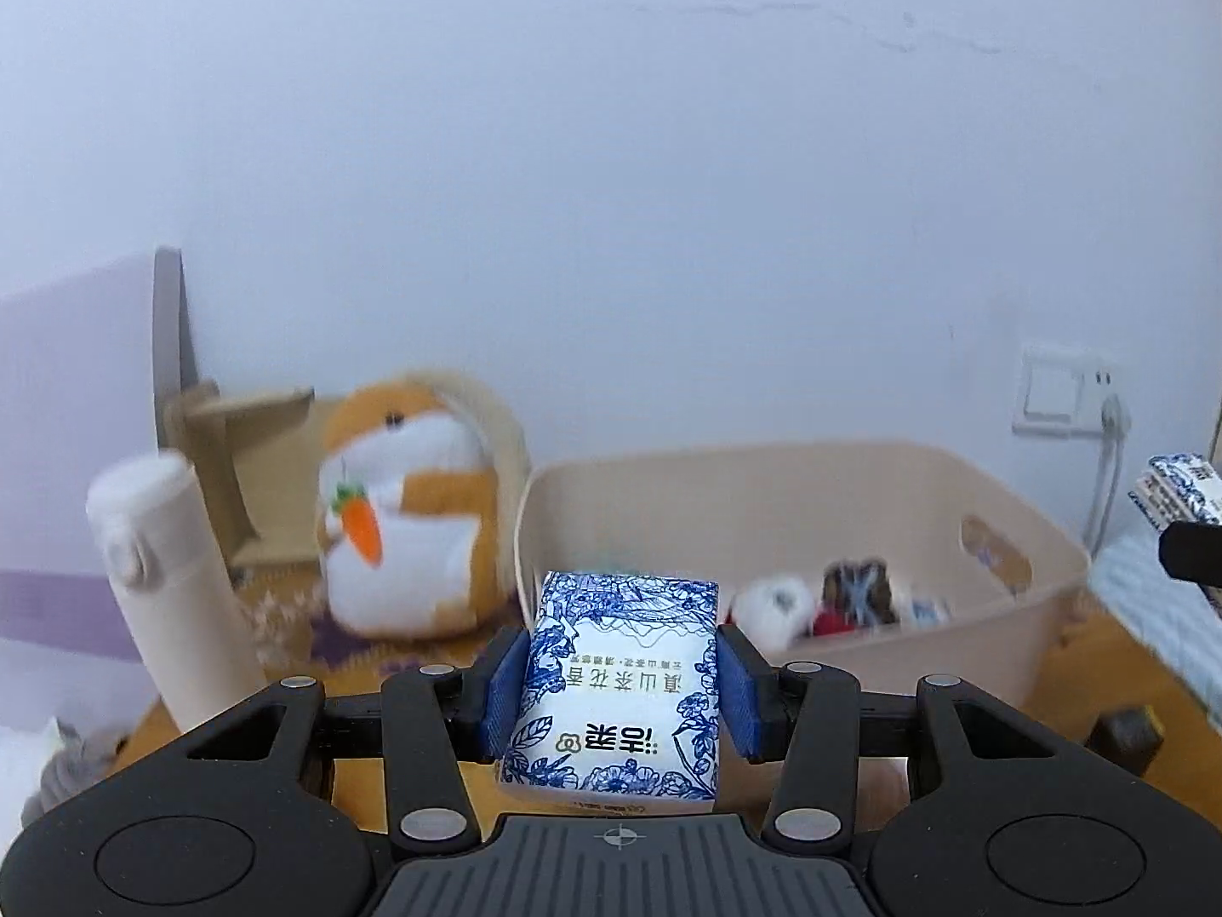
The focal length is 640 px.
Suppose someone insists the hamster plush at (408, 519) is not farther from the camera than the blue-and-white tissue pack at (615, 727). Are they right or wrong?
wrong
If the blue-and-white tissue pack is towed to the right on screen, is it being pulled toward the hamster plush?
no
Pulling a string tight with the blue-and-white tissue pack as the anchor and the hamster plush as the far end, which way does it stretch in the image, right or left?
left
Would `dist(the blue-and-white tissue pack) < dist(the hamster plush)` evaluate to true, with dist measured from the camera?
yes
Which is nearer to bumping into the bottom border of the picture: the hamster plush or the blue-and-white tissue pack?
the blue-and-white tissue pack
